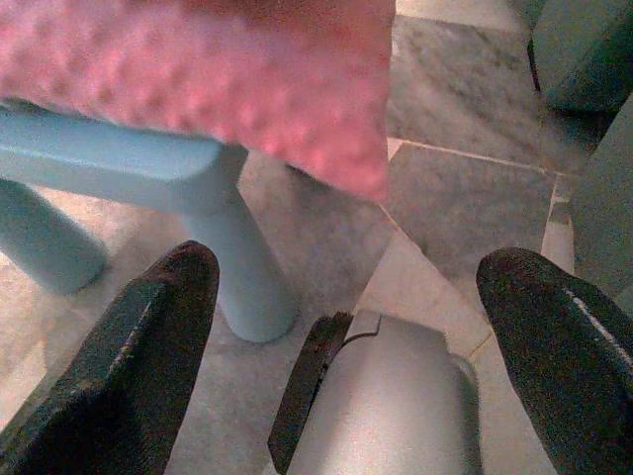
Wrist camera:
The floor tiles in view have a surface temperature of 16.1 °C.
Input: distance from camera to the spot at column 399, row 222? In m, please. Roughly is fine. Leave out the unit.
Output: 0.58
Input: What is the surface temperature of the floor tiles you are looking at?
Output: 16.1 °C
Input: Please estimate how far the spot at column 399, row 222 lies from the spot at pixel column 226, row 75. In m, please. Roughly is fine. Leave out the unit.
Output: 0.43
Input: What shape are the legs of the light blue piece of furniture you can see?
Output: The legs are rounded, roughly like cylinders.
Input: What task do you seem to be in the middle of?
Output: Possibly reaching for the silver-grey object
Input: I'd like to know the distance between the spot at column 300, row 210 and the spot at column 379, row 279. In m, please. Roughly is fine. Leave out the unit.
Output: 0.15
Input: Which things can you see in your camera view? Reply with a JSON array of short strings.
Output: ["pink bumpy fabric", "light blue piece of furniture with legs", "stone tile floor", "silver-grey rounded object with a black strip", "two dark gripper fingers"]
